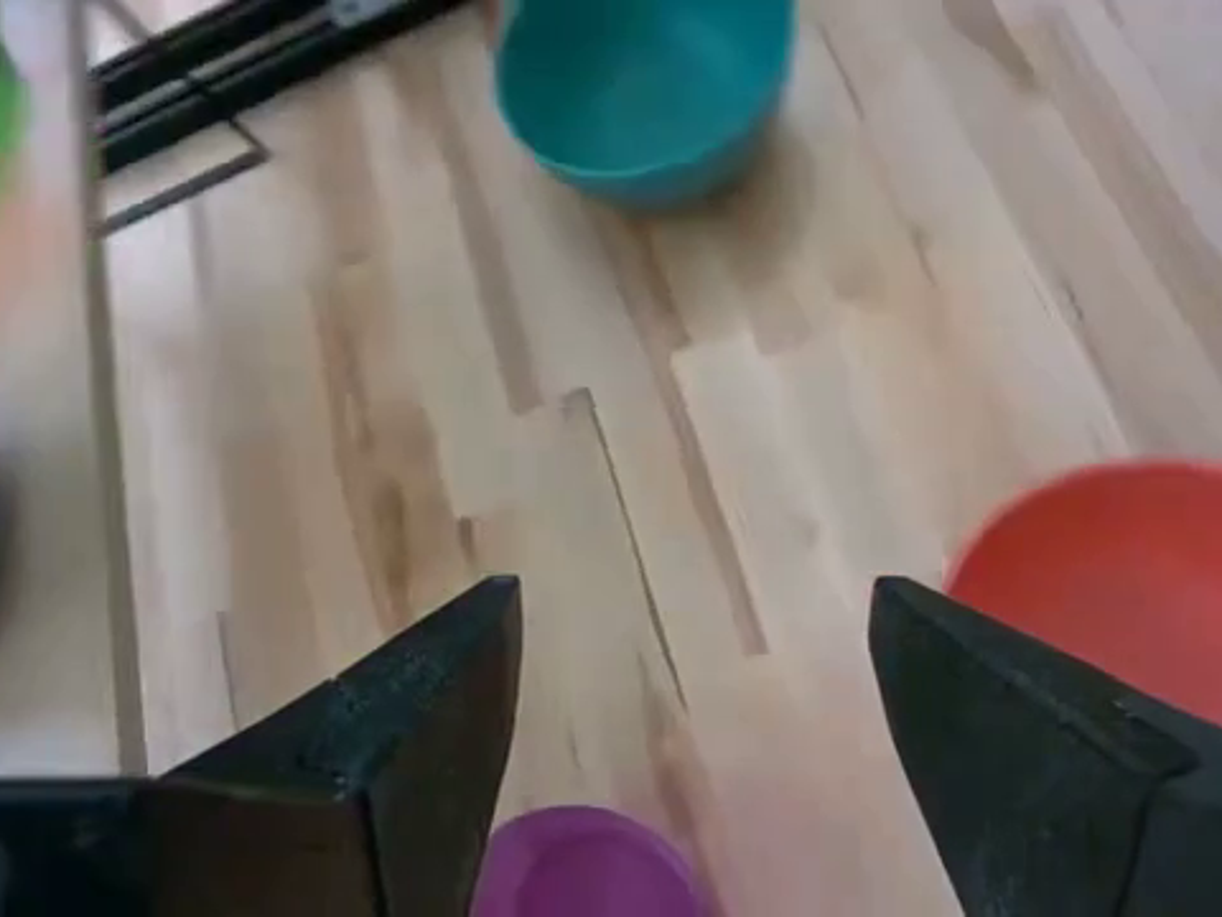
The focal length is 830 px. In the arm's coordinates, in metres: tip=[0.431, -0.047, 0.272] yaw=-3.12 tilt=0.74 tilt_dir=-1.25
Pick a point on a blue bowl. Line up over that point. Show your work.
Blue bowl: at (642, 80)
Going straight down, the gripper lands at: (811, 719)
Error right in the picture ≈ -0.062 m
Error up in the picture ≈ 0.334 m
Picture right, in the arm's axes = (cos(yaw), sin(yaw)) = (cos(-3.12), sin(-3.12)) = (-1.000, -0.022)
Picture up, in the arm's axes = (-sin(yaw), cos(yaw)) = (0.022, -1.000)
Move = error right × picture right + error up × picture up = -0.062 × (-1.000, -0.022) + 0.334 × (0.022, -1.000) = (0.069, -0.333) m
Target = tip + move = (0.431, -0.047) + (0.069, -0.333) = (0.500, -0.380) m
Length of the move = √(0.069² + (-0.333)²) = 0.340 m
Lined up already (within 0.02 m)? 0.340 ≥ 0.02, so no
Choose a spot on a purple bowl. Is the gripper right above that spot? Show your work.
Purple bowl: at (579, 862)
Going straight down, the gripper lands at: (811, 719)
Error right in the picture ≈ -0.105 m
Error up in the picture ≈ -0.059 m
Picture right, in the arm's axes = (cos(yaw), sin(yaw)) = (cos(-3.12), sin(-3.12)) = (-1.000, -0.022)
Picture up, in the arm's axes = (-sin(yaw), cos(yaw)) = (0.022, -1.000)
Move = error right × picture right + error up × picture up = -0.105 × (-1.000, -0.022) + (-0.059) × (0.022, -1.000) = (0.104, 0.061) m
Target = tip + move = (0.431, -0.047) + (0.104, 0.061) = (0.535, 0.014) m
Length of the move = √(0.104² + 0.061²) = 0.121 m
Lined up (within 0.02 m)? 0.121 ≥ 0.02, so no
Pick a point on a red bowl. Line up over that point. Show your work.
Red bowl: at (1157, 564)
Going straight down, the gripper lands at: (811, 719)
Error right in the picture ≈ 0.140 m
Error up in the picture ≈ 0.055 m
Picture right, in the arm's axes = (cos(yaw), sin(yaw)) = (cos(-3.12), sin(-3.12)) = (-1.000, -0.022)
Picture up, in the arm's axes = (-sin(yaw), cos(yaw)) = (0.022, -1.000)
Move = error right × picture right + error up × picture up = 0.140 × (-1.000, -0.022) + 0.055 × (0.022, -1.000) = (-0.139, -0.058) m
Target = tip + move = (0.431, -0.047) + (-0.139, -0.058) = (0.292, -0.105) m
Length of the move = √((-0.139)² + (-0.058)²) = 0.151 m
Lined up already (within 0.02 m)? 0.151 ≥ 0.02, so no
